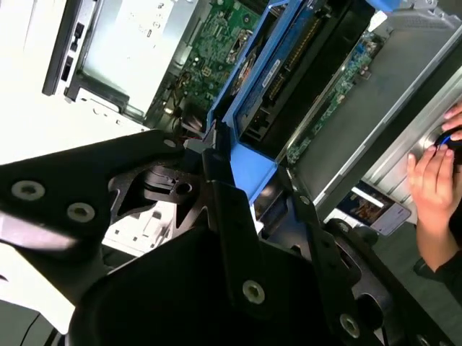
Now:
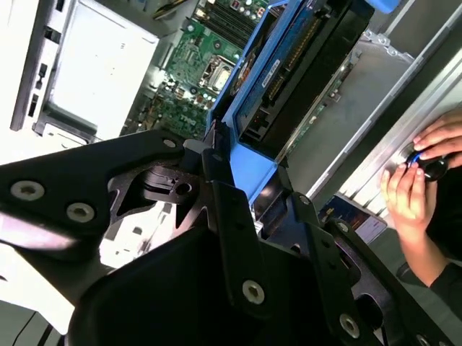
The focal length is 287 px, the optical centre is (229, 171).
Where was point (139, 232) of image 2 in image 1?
[158, 216]
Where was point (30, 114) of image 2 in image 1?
[63, 78]
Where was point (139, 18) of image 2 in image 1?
out of view
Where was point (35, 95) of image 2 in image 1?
[69, 57]
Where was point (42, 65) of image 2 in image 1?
[79, 25]
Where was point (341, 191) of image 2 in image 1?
[366, 176]
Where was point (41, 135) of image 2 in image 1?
[74, 100]
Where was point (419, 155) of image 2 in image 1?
[450, 136]
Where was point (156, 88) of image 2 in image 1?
[182, 65]
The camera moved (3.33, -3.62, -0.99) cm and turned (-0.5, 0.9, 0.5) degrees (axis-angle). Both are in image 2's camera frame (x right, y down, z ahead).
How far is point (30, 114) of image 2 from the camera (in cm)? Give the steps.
Same point in image 1: (63, 78)
Lens distortion: small
Without the rotation = (63, 78) rotated by (0.5, -0.9, -0.5) degrees = (56, 76)
Shift in y = 76 - 114 = -38 px
Pixels from centre = 76 - 171 = -95 px
Depth = (focal length * move down - pixels from centre * move ahead) / shift = (287 * (-3.62) - (-95) * (-0.99)) / (-38) = (-1038.94 - 94.05) / (-38) = -1132.99 / (-38) = 29.8 cm
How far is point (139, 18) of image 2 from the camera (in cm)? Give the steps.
Same point in image 1: out of view, so can't triangulate
Depth ~ 31.4 cm
